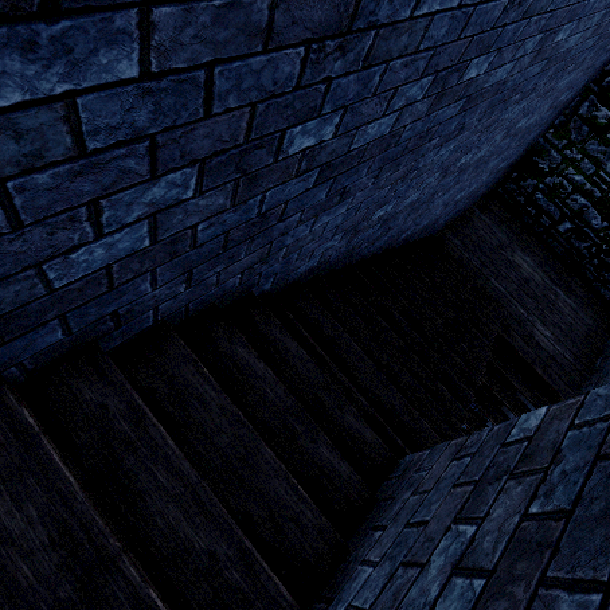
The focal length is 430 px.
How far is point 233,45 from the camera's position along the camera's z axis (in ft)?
3.81

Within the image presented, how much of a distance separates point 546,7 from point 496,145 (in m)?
2.95

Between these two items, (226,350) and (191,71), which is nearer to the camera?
(191,71)

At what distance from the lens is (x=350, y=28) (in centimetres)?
142

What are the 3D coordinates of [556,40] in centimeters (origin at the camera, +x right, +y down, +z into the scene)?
(215, -226, 329)

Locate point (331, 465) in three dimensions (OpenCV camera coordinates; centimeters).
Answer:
(16, 89, 249)

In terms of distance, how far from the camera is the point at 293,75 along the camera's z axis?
4.71 feet

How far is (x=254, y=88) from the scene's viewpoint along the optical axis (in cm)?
136

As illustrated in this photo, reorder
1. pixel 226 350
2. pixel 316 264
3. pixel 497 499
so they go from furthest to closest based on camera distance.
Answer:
pixel 316 264 > pixel 226 350 > pixel 497 499

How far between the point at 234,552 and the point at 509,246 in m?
8.75

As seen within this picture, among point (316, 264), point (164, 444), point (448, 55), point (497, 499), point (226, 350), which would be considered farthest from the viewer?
point (316, 264)

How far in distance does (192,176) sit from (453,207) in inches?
256

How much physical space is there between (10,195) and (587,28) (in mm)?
4928

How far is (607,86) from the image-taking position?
6790 mm

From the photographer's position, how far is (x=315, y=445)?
8.27 ft

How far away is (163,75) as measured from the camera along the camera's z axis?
1104 mm

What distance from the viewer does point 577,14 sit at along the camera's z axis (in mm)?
3074

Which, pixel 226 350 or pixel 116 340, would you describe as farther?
pixel 226 350

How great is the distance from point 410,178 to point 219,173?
2.39 m

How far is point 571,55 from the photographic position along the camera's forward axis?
4130mm

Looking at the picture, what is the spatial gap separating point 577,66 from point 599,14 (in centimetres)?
143

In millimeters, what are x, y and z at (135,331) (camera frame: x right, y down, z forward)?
(-836, 119, 2284)
